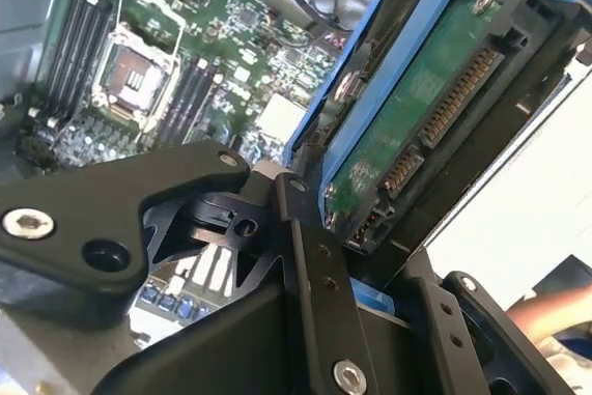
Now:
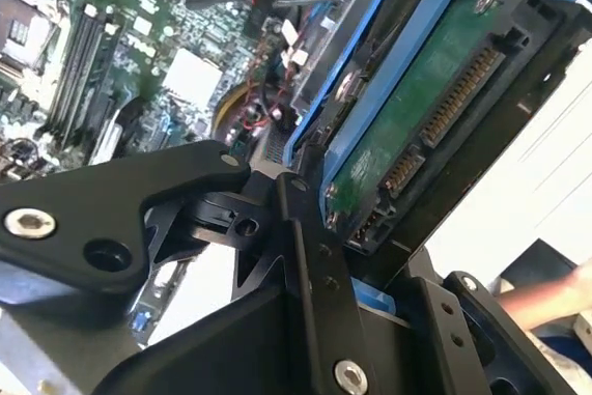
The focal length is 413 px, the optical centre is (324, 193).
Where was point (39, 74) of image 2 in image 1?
[148, 114]
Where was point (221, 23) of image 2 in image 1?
[311, 72]
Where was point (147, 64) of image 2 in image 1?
[242, 106]
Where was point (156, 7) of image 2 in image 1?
[255, 59]
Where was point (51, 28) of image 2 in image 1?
[163, 77]
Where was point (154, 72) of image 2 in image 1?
[248, 112]
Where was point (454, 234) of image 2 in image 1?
[497, 249]
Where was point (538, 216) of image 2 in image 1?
[572, 233]
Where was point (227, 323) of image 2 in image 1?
on the gripper
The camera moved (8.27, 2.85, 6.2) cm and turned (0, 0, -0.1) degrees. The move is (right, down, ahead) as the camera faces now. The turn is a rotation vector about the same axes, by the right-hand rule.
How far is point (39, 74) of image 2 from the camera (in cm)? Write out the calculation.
Same point in image 1: (148, 114)
Lens distortion: small
Without the rotation = (148, 114) rotated by (0, 0, 0.1) degrees = (148, 114)
Disparity in x = 148 − 39 = 109 px
Pixels from centre = 148 − 324 = -176 px
Depth = (focal length × move right − pixels from centre × move ahead) / disparity = (413 × 8.27 − (-176) × 6.2) / 109 = (3415.51 − (-1091.2)) / 109 = 4506.71 / 109 = 41.3 cm
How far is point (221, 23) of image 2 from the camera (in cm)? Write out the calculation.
Same point in image 1: (311, 72)
Lens distortion: small
Without the rotation = (311, 72) rotated by (0, 0, 0.1) degrees = (311, 72)
Disparity in x = 311 − 221 = 90 px
Pixels from centre = 311 − 324 = -13 px
Depth = (focal length × move right − pixels from centre × move ahead) / disparity = (413 × 8.27 − (-13) × 6.2) / 90 = (3415.51 − (-80.6)) / 90 = 3496.11 / 90 = 38.8 cm
